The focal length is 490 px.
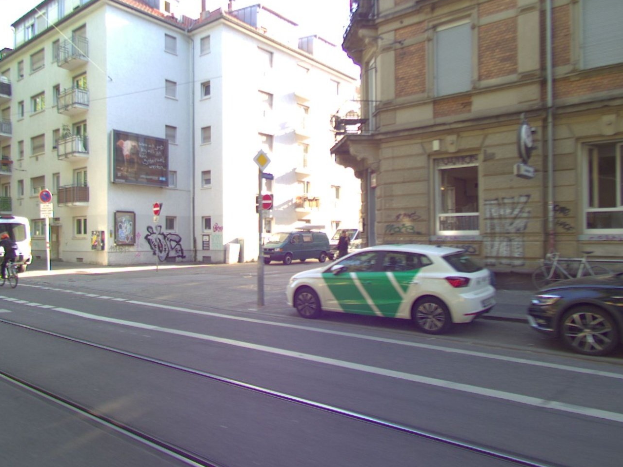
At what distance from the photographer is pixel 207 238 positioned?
29.3 meters

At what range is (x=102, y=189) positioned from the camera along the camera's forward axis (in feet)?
84.3

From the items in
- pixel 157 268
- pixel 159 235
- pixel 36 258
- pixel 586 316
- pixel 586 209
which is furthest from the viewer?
pixel 36 258

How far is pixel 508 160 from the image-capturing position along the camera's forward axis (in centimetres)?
1356

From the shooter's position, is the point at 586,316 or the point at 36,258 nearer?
the point at 586,316

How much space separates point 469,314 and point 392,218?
7.57 meters

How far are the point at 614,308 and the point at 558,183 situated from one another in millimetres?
6745

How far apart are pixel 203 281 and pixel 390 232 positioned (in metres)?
6.95

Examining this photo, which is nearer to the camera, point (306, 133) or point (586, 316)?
point (586, 316)

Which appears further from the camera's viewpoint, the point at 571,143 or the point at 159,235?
the point at 159,235

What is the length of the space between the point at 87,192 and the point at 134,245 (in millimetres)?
4019

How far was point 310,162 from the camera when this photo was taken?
35.9m

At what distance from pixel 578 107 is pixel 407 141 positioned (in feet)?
14.6

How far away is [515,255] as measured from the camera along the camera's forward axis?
1344 cm

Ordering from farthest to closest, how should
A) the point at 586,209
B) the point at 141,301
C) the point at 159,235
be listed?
the point at 159,235 > the point at 586,209 > the point at 141,301

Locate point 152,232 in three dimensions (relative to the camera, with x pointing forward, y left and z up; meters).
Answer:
(27.93, 9.35, 0.05)

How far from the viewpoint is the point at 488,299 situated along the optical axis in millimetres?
8490

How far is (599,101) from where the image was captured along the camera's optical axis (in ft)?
40.4

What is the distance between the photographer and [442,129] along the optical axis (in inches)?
569

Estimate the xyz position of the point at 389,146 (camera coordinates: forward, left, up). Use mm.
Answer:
(15564, -2421, 2662)

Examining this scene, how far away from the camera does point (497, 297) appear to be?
8.97 metres

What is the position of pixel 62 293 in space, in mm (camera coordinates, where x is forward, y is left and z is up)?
(13605, 7264, -1707)

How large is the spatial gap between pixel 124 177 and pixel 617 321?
24.2 metres
